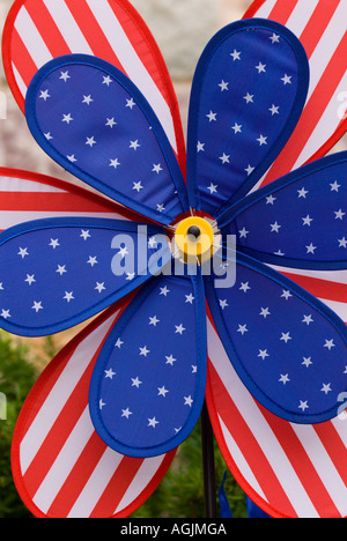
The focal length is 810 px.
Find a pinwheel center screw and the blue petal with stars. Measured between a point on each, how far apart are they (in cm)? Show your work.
Pinwheel center screw: pixel (194, 239), depth ≈ 54.9 cm
Blue petal with stars: pixel (243, 109), depth ≈ 54.0 cm
Gap in the image plane ≈ 9.2 cm
Depth gap = 54.9 − 54.0 = 0.9 cm
Straight-line distance = √(gap in the image plane² + depth gap²) = √(9.2² + 0.9²) = 9.2 cm
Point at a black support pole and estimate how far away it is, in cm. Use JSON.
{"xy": [208, 465], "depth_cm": 59.8}
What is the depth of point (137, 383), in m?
0.546
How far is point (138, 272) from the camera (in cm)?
55.0
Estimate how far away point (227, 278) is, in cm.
55.5
